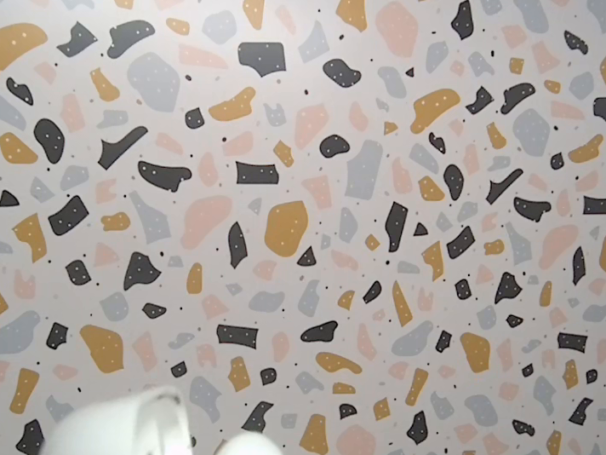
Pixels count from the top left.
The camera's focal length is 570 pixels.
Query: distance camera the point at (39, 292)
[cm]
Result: 61.1 centimetres
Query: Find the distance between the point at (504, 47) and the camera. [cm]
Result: 78.2 centimetres
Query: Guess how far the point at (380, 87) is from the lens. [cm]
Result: 73.0 centimetres
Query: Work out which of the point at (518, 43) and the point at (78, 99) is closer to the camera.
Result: the point at (78, 99)
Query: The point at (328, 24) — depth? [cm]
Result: 70.0 centimetres
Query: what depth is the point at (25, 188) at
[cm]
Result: 59.9 centimetres
